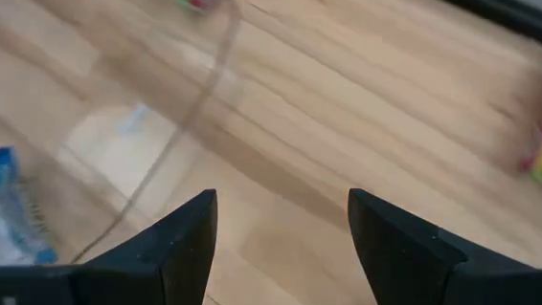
I'm checking: the spot at 416,58 further than 140 mm from the camera?
(a) No
(b) Yes
Answer: (b)
Checking: how far is the spot at 376,205 from my camera right now?
(a) 45 mm
(b) 93 mm
(c) 193 mm
Answer: (b)
What's the range from the camera to the spot at 512,92?
(a) 2503 mm
(b) 626 mm
(c) 1252 mm
(d) 313 mm
Answer: (d)
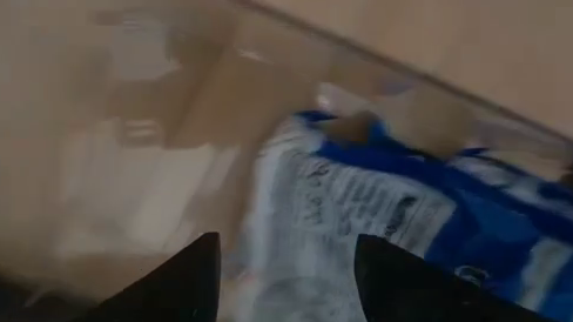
I'm checking: the spot at 90,40 further than 300 mm from the camera?
(a) Yes
(b) No
Answer: (b)
Checking: how far is the spot at 445,89 from my camera right now?
(a) 211 mm
(b) 136 mm
Answer: (a)
What's the range from the camera to the spot at 371,87?
(a) 202 mm
(b) 506 mm
(c) 319 mm
(d) 127 mm
Answer: (a)
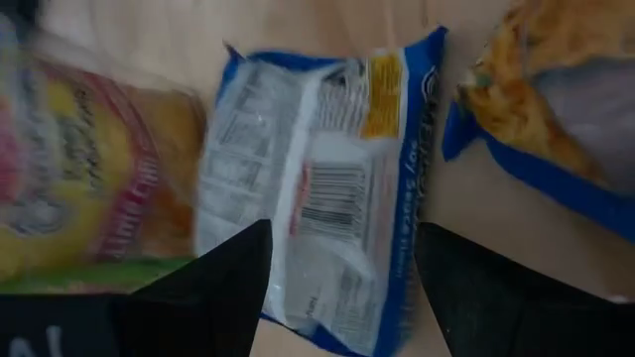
I'm checking: the spot at 35,126 further than 100 mm from the camera?
(a) Yes
(b) No
Answer: (a)
Checking: how far is the spot at 281,210 from my camera right now?
(a) 290 mm
(b) 136 mm
(c) 64 mm
Answer: (b)
What's the range from the camera to the spot at 109,95?
(a) 113 mm
(b) 186 mm
(c) 69 mm
Answer: (b)
